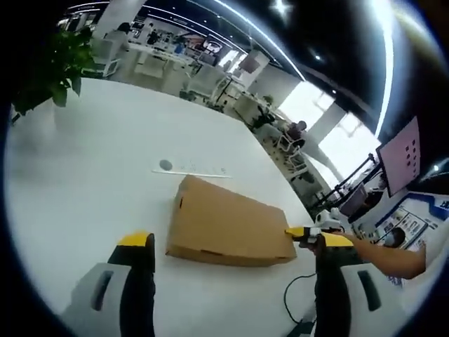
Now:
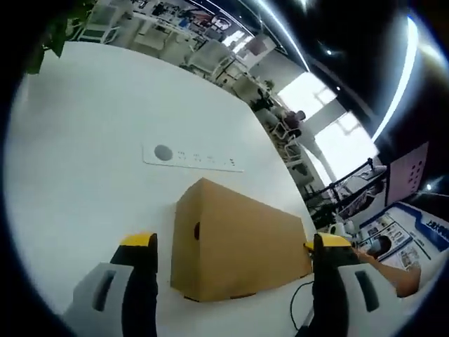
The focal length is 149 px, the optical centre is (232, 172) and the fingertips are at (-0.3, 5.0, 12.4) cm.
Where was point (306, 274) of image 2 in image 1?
[288, 257]
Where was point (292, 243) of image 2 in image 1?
[273, 229]
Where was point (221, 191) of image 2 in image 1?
[203, 183]
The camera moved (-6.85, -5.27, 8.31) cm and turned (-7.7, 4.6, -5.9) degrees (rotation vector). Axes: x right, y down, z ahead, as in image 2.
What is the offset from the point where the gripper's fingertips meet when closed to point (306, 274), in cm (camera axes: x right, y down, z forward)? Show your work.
Match in image 1: (288, 257)
Lens distortion: too large to triangulate
Depth ≈ 23.6 cm
Right of the camera ≈ 15.9 cm
Down from the camera ≈ 22.2 cm
Offset = (right, down, depth) - fingertips = (15.9, 22.2, 23.6) - (-0.3, 5.0, 12.4) = (16.2, 17.2, 11.2) cm
Is that point where the fingertips would close? no
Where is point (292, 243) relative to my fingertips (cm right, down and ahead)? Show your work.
Match in image 1: (273, 229)
Lens distortion: too large to triangulate
Depth ≈ 26.4 cm
Right of the camera ≈ 12.4 cm
Down from the camera ≈ 14.7 cm
Offset = (right, down, depth) - fingertips = (12.4, 14.7, 26.4) - (-0.3, 5.0, 12.4) = (12.7, 9.7, 14.0) cm
Is that point where the fingertips would close? no
